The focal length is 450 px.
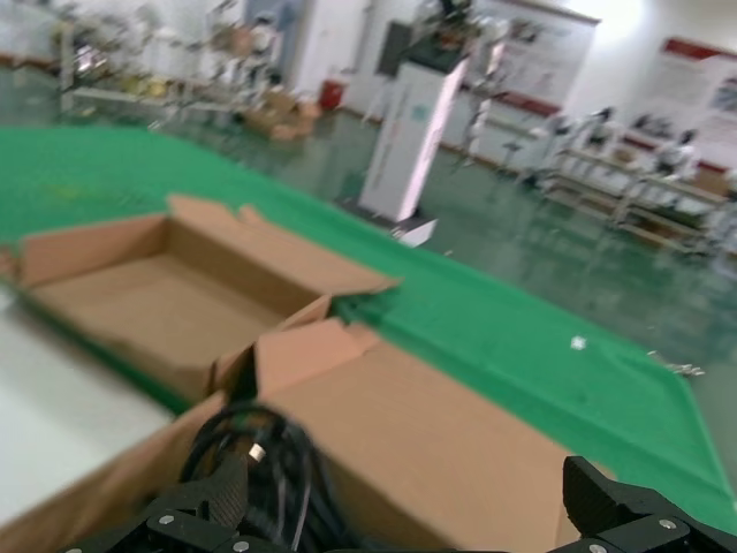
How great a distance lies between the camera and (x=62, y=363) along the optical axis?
1.232 feet

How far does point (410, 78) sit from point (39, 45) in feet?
12.728

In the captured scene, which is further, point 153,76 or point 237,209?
point 153,76

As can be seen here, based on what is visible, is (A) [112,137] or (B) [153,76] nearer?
(A) [112,137]

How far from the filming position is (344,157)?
15.965ft

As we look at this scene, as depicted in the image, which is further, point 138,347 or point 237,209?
point 237,209

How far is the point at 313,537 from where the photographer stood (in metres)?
0.269

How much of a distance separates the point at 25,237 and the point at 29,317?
0.241ft

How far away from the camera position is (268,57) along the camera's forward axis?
5086mm

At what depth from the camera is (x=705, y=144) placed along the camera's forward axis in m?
5.349

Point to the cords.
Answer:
(259,462)

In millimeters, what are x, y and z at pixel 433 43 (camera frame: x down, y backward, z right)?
(-1311, -2491, 347)

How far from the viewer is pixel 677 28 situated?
5114 mm

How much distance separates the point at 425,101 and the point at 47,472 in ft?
7.902

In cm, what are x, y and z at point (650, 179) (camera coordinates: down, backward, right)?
(-120.2, -537.1, 335.3)

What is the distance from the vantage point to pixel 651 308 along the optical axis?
11.364 feet

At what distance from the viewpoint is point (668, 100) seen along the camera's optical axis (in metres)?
5.360

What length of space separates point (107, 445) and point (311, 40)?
675.0cm
